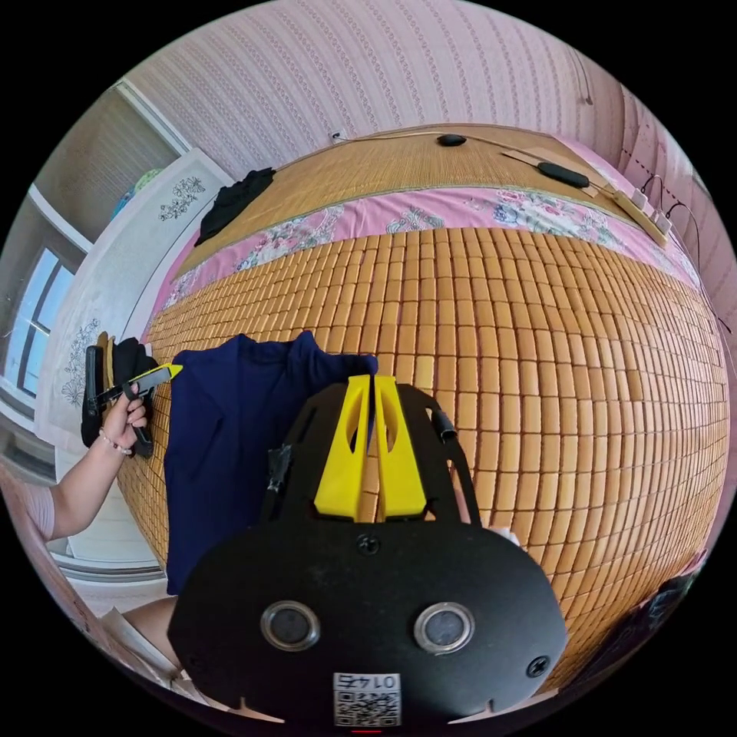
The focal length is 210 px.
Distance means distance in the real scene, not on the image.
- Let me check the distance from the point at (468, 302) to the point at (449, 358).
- Close to 8.8 centimeters.
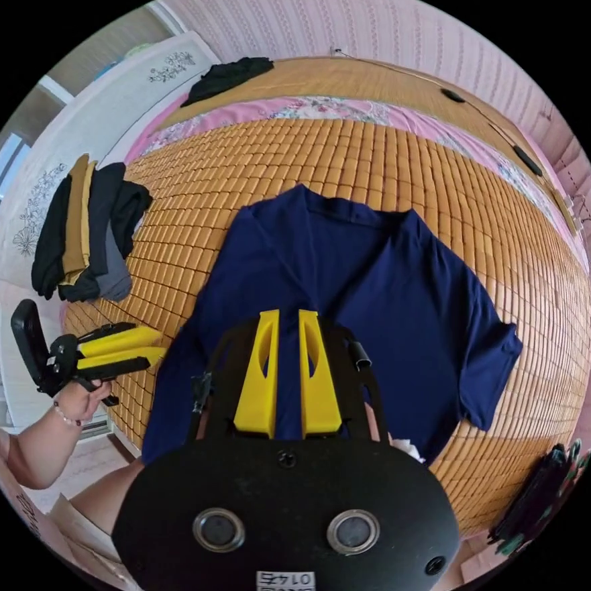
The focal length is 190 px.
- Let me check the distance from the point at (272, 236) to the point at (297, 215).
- Close to 5.1 centimeters.
